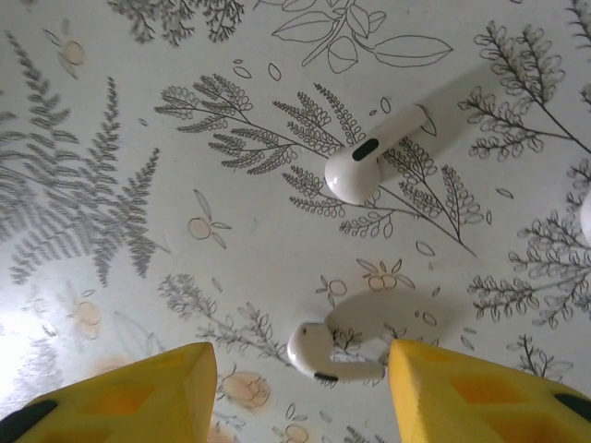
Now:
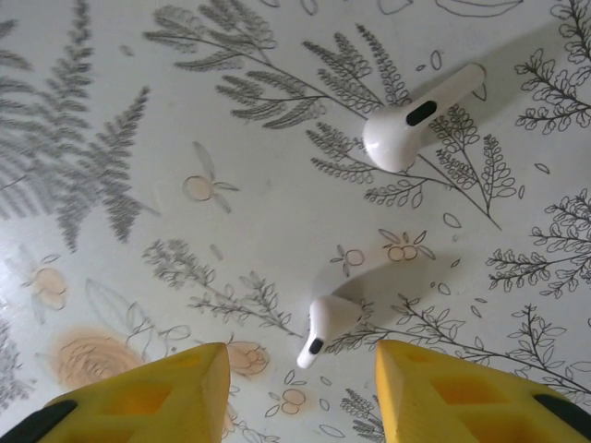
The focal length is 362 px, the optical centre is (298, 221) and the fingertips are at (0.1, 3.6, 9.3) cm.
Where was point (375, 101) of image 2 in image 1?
[337, 144]
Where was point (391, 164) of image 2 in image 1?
[352, 197]
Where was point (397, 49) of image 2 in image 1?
[350, 100]
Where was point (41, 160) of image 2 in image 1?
[82, 211]
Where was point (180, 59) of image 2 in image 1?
[181, 125]
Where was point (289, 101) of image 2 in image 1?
[266, 150]
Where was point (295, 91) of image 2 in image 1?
[270, 142]
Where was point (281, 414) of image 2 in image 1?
out of view
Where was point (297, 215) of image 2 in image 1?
[282, 249]
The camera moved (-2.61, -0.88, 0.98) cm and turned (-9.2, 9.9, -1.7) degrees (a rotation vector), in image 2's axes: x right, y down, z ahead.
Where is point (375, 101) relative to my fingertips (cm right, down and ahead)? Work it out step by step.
In image 1: (337, 144)
Lens distortion: small
Corrected for the turn = (337, 144) rotated by (9.2, -9.9, 1.7) degrees = (278, 81)
Shift in x = 278 - 375 = -97 px
Pixels from centre = 278 - 298 = -20 px
Depth = (focal length × move right - pixels from centre × move ahead) / shift = (362 × (-2.61) - (-20) × 0.98) / (-97) = (-944.82 - (-19.6)) / (-97) = -925.22 / (-97) = 9.5 cm
Right of the camera = (x - centre x) × depth / focal length = (375 - 298) × 9.5 / 362 = 2.0 cm
Down from the camera = (y - centre y) × depth / focal length = (101 - 221) × 9.5 / 362 = -3.1 cm
Offset = (right, down, depth) - fingertips = (2.0, -3.1, 9.5) - (0.1, 3.6, 9.3) = (1.9, -6.7, 0.2) cm
Between the fingers? no
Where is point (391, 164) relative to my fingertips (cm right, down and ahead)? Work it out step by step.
In image 1: (352, 197)
Lens distortion: small
Corrected for the turn = (352, 197) rotated by (9.2, -9.9, 1.7) degrees = (291, 139)
Shift in x = 291 - 391 = -100 px
Pixels from centre = 291 - 298 = -7 px
Depth = (focal length × move right - pixels from centre × move ahead) / shift = (362 × (-2.61) - (-7) × 0.98) / (-100) = (-944.82 - (-6.86)) / (-100) = -937.96 / (-100) = 9.4 cm
Right of the camera = (x - centre x) × depth / focal length = (391 - 298) × 9.4 / 362 = 2.4 cm
Down from the camera = (y - centre y) × depth / focal length = (164 - 221) × 9.4 / 362 = -1.5 cm
Offset = (right, down, depth) - fingertips = (2.4, -1.5, 9.4) - (0.1, 3.6, 9.3) = (2.3, -5.1, 0.1) cm
Between the fingers? no
